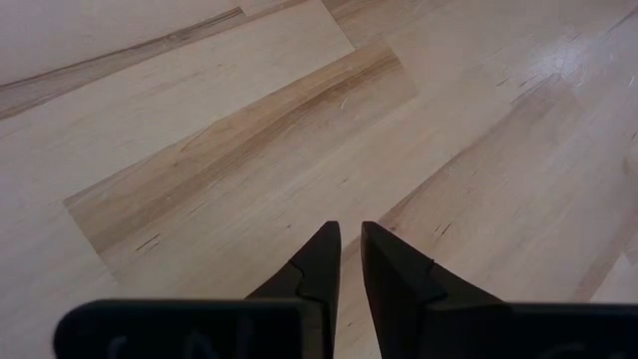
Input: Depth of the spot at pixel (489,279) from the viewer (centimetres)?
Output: Around 20.4 cm
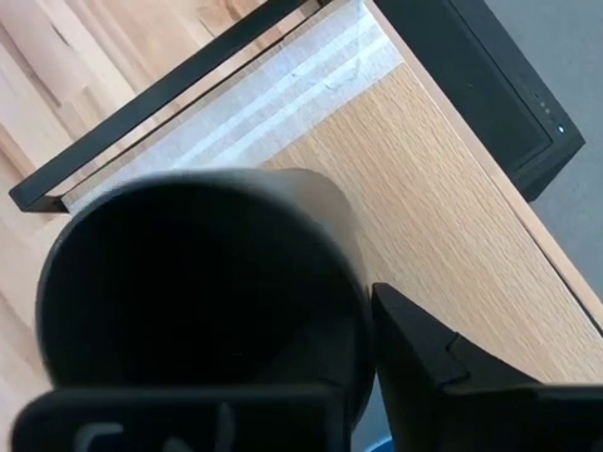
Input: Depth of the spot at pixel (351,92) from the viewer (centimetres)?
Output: Around 22.1 cm
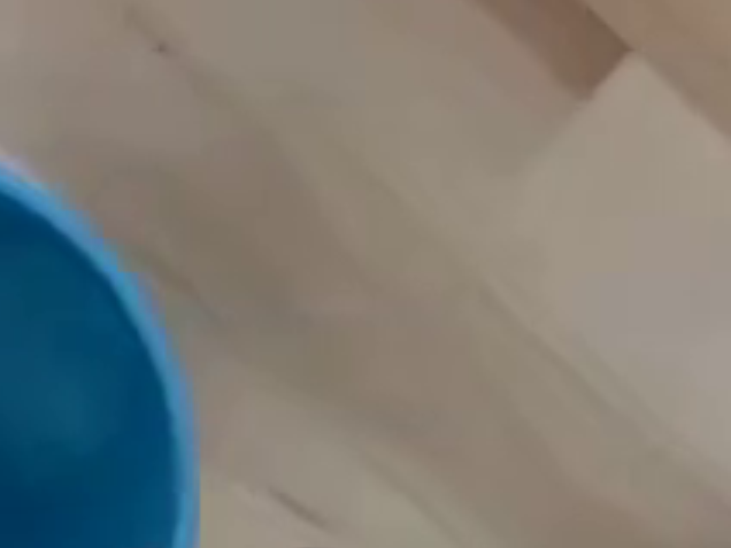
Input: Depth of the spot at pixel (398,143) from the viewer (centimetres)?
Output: Around 22.0 cm
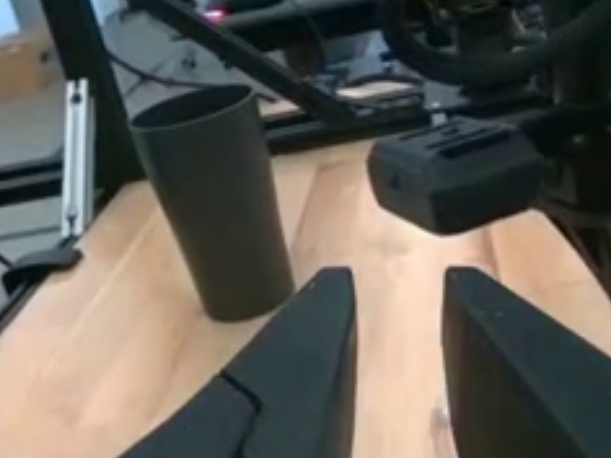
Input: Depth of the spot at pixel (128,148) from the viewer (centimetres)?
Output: Around 77.9 cm
